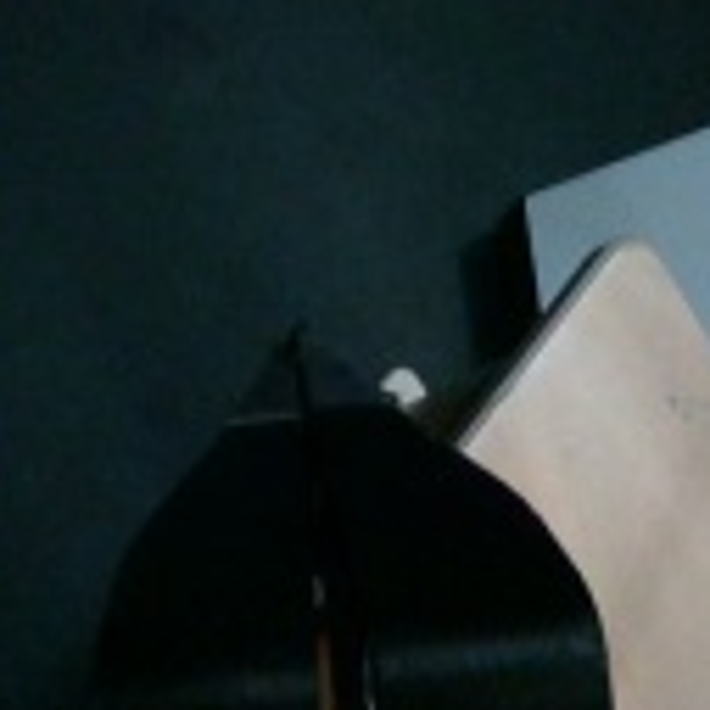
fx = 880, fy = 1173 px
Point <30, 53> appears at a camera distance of 9.9 inches.
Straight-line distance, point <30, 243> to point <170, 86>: 2.2 inches.
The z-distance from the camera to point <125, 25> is 10.3 inches.
